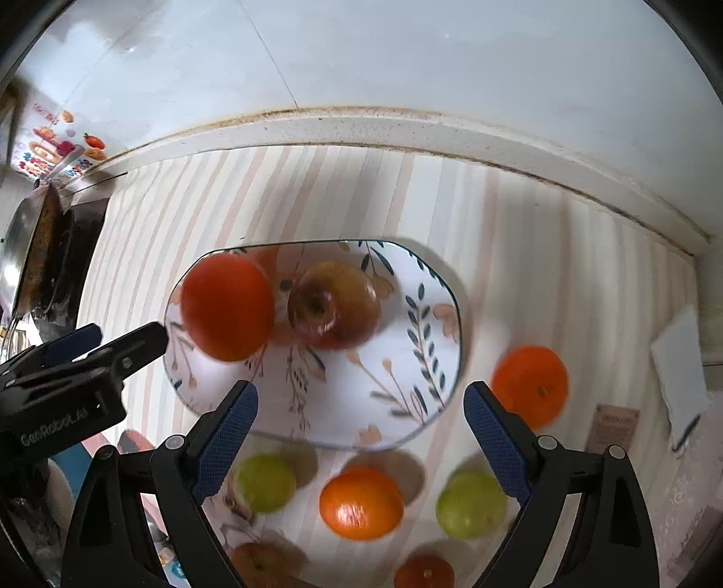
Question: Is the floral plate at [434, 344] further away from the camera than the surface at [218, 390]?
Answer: No.

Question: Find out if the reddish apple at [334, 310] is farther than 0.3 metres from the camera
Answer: No.

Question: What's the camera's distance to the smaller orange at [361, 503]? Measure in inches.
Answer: 6 inches.

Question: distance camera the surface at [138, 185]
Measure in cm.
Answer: 34 centimetres.

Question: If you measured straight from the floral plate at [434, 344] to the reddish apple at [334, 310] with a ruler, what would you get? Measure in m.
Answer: 0.08 metres.

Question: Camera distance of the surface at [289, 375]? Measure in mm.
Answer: 224 millimetres.

